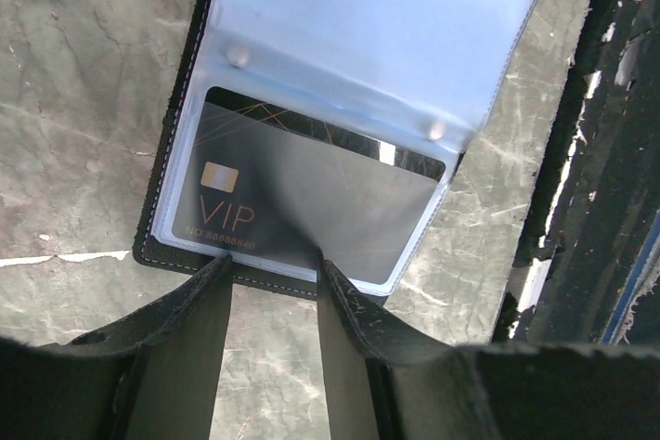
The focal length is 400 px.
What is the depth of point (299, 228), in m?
0.144
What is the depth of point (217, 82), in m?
0.118
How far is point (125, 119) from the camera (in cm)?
12.8
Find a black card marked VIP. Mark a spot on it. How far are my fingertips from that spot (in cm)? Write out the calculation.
Where the fingertips would meet: pixel (273, 266), depth ≈ 14.9 cm
Black card marked VIP: pixel (300, 188), depth ≈ 13.7 cm
Forward = object depth - fingertip depth = 13.7 - 14.9 = -1.2 cm
Right of the fingertips ≈ 1.0 cm
Down from the fingertips ≈ -2.8 cm
Distance = sqrt(forward^2 + right^2 + down^2) = sqrt((-1.2)^2 + 1.0^2 + (-2.8)^2) = 3.2 cm
